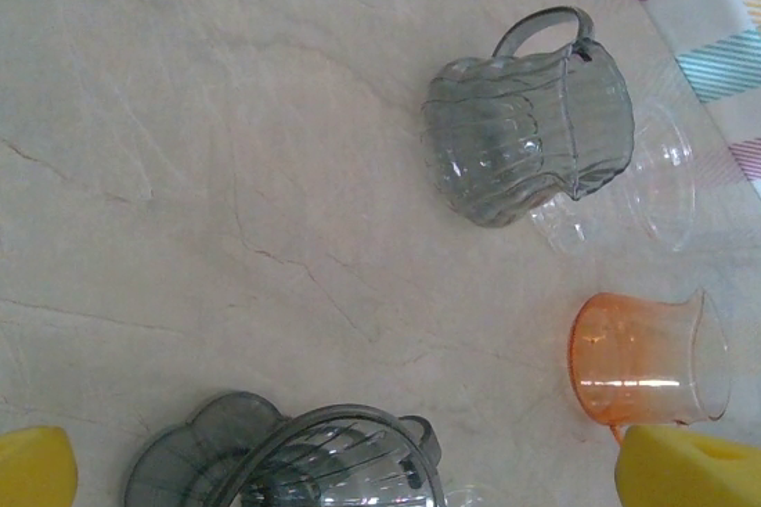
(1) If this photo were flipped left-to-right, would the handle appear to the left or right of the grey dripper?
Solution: left
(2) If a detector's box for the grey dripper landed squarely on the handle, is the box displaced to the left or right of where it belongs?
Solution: right
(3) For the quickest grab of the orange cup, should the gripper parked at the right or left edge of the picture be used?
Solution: right
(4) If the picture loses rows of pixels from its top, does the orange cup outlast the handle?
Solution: yes
